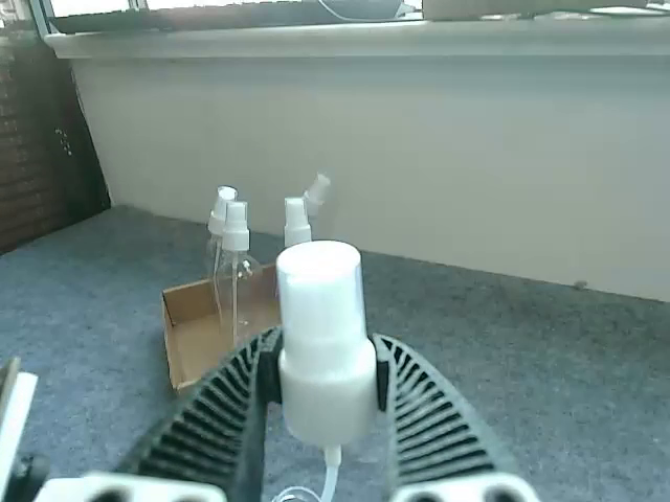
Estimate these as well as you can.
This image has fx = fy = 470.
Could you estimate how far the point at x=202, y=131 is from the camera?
635 mm
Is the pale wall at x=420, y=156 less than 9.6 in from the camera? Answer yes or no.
No
